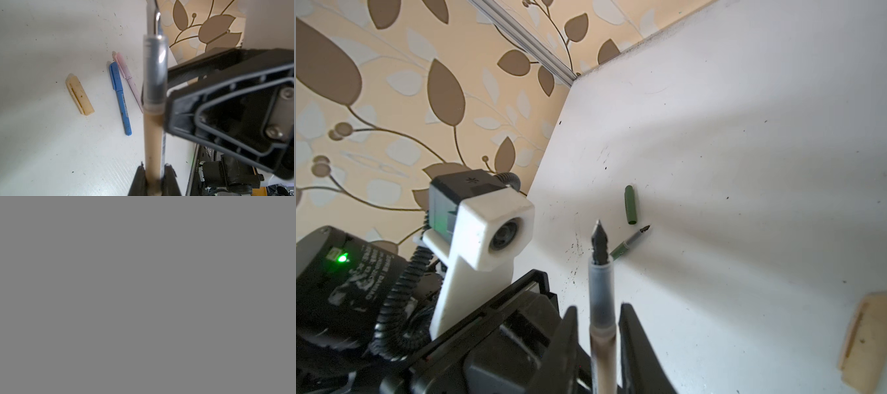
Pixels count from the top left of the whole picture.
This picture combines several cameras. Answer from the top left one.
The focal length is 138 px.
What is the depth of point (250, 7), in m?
0.108
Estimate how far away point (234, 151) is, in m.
0.069
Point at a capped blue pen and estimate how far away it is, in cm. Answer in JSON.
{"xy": [120, 100], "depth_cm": 26.1}
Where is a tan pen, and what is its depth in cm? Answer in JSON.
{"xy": [153, 139], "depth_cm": 6.5}
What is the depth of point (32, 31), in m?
0.187
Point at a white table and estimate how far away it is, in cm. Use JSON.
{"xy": [21, 143], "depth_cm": 14.5}
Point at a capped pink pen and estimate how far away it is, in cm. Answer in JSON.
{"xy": [126, 74], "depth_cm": 29.7}
